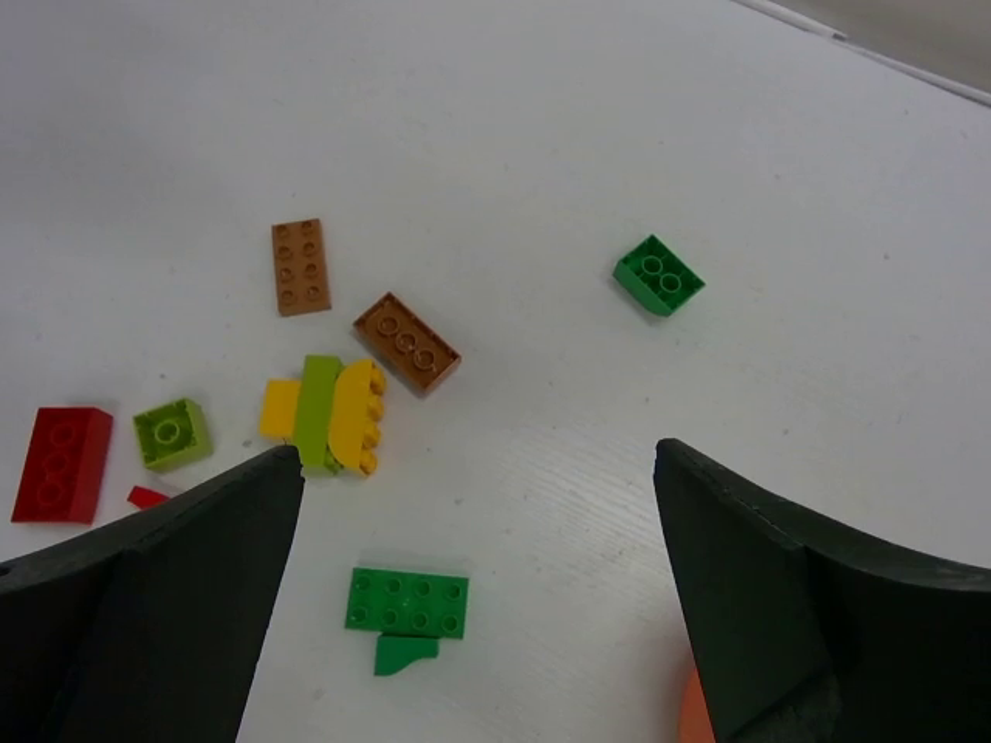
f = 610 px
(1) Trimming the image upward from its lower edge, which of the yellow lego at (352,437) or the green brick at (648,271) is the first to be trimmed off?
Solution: The yellow lego.
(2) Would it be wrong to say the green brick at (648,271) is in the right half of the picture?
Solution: No.
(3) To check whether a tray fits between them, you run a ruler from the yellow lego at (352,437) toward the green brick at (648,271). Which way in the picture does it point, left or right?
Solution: Right.
